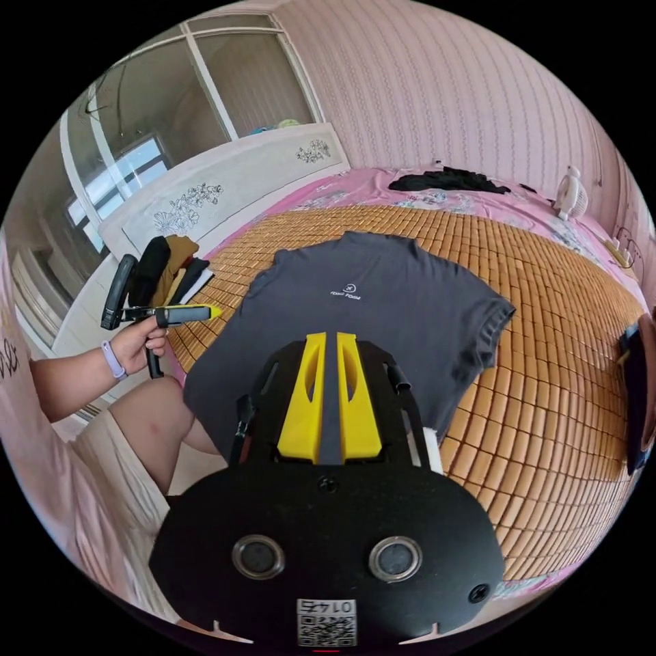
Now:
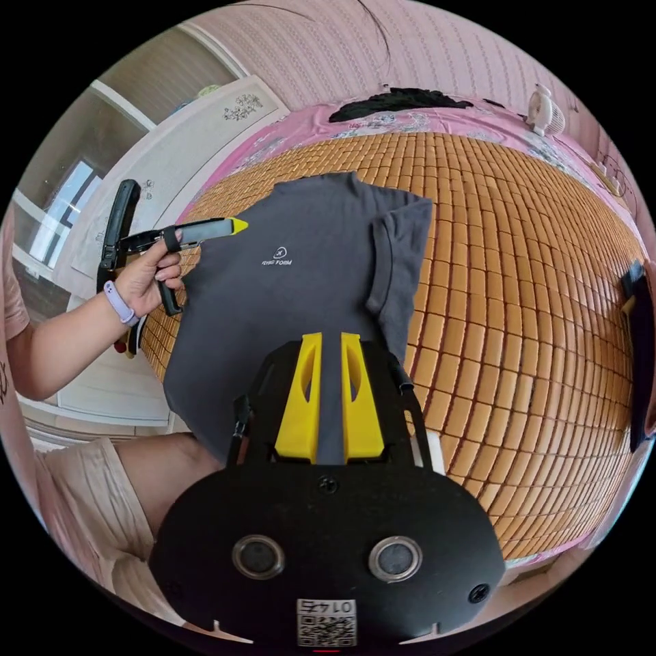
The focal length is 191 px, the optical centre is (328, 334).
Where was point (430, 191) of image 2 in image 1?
[473, 267]
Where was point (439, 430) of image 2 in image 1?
[476, 447]
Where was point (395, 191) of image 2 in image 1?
[447, 262]
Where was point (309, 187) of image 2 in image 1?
[376, 242]
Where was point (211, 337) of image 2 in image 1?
[266, 342]
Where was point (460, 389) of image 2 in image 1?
[492, 415]
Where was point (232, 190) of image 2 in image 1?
[296, 225]
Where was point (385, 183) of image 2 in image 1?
[438, 254]
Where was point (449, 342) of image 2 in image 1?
[485, 379]
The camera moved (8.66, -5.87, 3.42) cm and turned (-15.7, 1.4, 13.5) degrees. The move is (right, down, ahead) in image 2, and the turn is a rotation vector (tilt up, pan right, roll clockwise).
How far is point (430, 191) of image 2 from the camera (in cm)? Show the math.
Match in image 1: (473, 267)
Lens distortion: too large to triangulate
Depth ≈ 25.5 cm
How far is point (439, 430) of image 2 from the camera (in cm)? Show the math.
Match in image 1: (476, 447)
Lens distortion: too large to triangulate
Depth ≈ 16.8 cm
